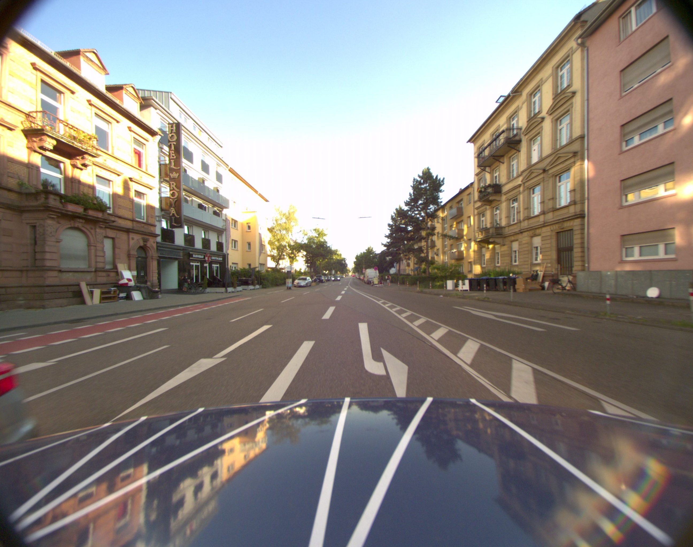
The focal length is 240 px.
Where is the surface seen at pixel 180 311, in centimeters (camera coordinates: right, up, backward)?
(-889, -186, -1294)

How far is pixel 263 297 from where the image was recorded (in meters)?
19.2

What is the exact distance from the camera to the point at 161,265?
21651mm

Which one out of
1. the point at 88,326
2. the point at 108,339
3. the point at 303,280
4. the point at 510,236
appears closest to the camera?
the point at 108,339

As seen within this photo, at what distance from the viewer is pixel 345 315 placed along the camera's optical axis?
9.79 metres

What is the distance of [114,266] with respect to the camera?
53.1 feet

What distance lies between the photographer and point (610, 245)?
13316 mm

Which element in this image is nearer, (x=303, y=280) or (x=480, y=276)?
(x=480, y=276)

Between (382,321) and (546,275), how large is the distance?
1585cm

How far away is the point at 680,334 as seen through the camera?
255 inches

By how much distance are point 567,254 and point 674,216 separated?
18.6 ft

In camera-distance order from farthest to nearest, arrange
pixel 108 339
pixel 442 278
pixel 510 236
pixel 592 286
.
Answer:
pixel 442 278
pixel 510 236
pixel 592 286
pixel 108 339

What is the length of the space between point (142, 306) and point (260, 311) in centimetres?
783

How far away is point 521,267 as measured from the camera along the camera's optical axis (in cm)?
2040

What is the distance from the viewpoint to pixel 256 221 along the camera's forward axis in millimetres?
34798

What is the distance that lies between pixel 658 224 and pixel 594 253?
321cm

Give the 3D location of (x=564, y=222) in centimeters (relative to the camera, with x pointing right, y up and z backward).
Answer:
(1410, 350, -1583)

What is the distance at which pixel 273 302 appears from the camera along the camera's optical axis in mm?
15574

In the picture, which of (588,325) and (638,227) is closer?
(588,325)

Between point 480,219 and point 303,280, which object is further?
point 303,280

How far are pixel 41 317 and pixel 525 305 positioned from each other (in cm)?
2165

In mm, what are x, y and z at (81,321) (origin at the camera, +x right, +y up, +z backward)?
(-11067, -1890, -10129)

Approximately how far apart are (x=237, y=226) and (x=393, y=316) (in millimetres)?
30631
